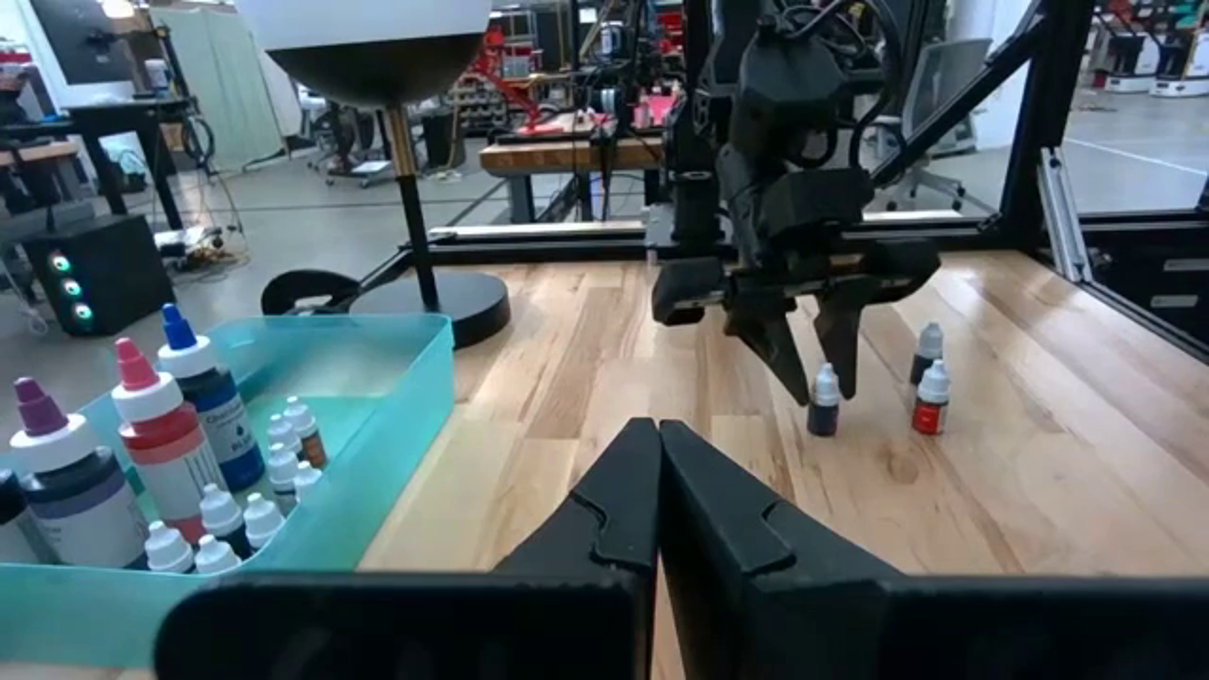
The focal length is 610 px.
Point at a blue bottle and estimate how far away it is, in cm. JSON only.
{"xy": [186, 356], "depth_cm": 34.7}
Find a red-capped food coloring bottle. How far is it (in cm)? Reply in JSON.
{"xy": [161, 433], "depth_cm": 31.0}
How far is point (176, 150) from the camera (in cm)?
409.7
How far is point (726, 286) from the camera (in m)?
0.402
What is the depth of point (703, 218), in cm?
71.8
